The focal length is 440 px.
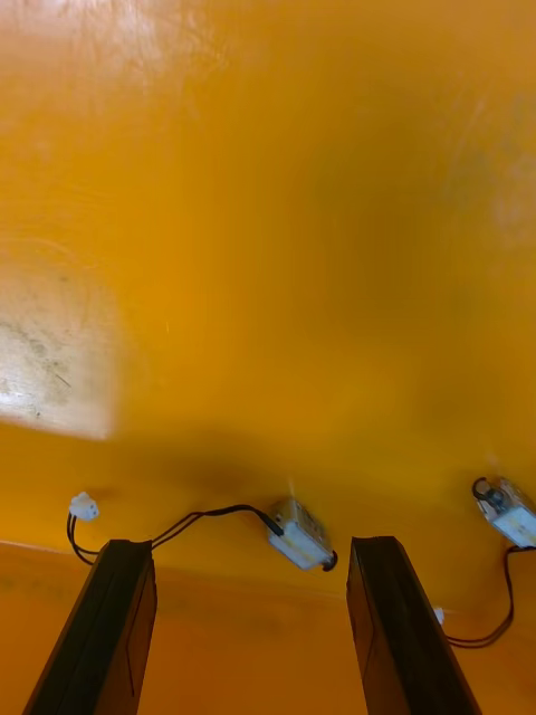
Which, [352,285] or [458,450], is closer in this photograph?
[352,285]

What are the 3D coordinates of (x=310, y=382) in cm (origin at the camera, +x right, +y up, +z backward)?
(1.4, -0.9, -11.2)

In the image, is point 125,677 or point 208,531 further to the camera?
point 208,531

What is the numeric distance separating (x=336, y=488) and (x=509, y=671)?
0.104 metres

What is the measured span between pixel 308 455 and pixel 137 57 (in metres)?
0.101

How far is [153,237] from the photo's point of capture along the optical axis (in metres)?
0.092

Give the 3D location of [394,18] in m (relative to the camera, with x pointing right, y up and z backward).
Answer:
(0.024, 0.057, -0.075)

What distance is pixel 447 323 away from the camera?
0.105m

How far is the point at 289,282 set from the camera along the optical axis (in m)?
0.098

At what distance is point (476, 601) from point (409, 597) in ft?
0.353

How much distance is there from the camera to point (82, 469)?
0.124m

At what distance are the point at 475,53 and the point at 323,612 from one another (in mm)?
166

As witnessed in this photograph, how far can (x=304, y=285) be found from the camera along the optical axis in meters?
0.099

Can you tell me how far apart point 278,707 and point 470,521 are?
0.081 m

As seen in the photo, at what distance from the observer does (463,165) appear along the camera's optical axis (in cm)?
8.7

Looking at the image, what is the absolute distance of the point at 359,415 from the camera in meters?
0.117

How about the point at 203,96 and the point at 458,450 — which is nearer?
the point at 203,96

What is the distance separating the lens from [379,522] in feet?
0.455

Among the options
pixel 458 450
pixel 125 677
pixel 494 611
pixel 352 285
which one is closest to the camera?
pixel 125 677

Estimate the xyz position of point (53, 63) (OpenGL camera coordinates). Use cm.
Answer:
(-3.6, 5.0, -7.7)

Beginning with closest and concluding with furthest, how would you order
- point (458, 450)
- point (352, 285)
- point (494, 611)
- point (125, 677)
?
1. point (125, 677)
2. point (352, 285)
3. point (458, 450)
4. point (494, 611)

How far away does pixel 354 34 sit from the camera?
7.6 centimetres

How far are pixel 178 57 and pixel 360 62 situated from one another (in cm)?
3.3
